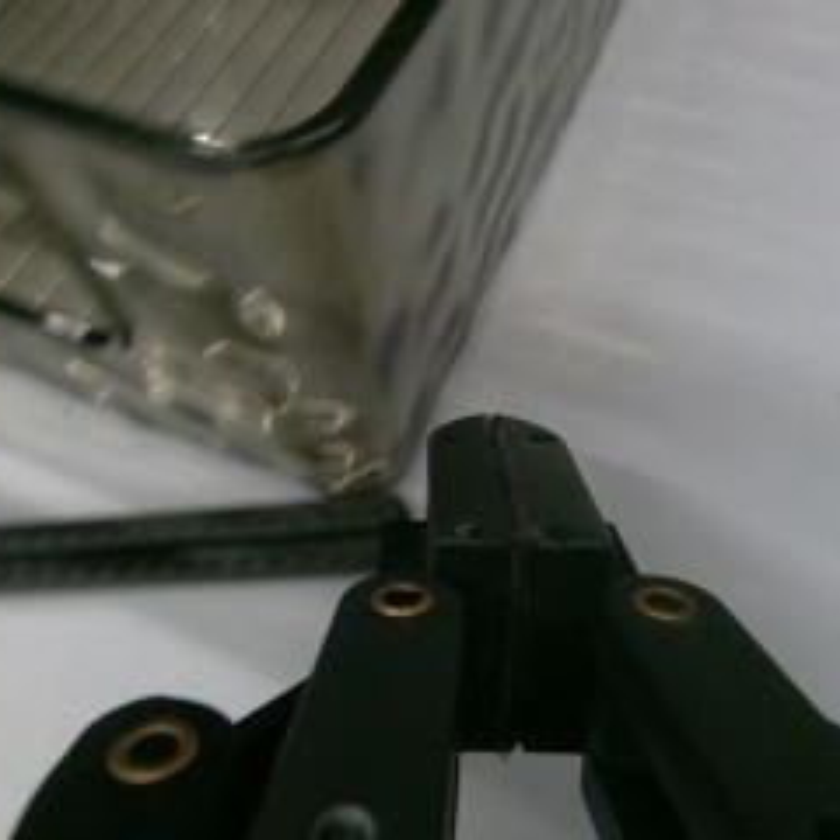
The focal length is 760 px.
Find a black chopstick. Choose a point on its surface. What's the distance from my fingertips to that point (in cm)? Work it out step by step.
Where the fingertips would meet: at (471, 478), depth ~ 11.2 cm
Black chopstick: at (26, 547), depth ~ 12.4 cm
Ahead = object depth - fingertip depth = 12.4 - 11.2 = 1.2 cm
Right of the fingertips ~ -7.2 cm
Down from the fingertips ~ 1.2 cm
Total distance = sqrt(ahead**2 + right**2 + down**2) = sqrt(1.2**2 + (-7.2)**2 + 1.2**2) = 7.4 cm
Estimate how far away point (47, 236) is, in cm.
8.5
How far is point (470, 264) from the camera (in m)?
0.125
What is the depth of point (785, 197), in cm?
15.2
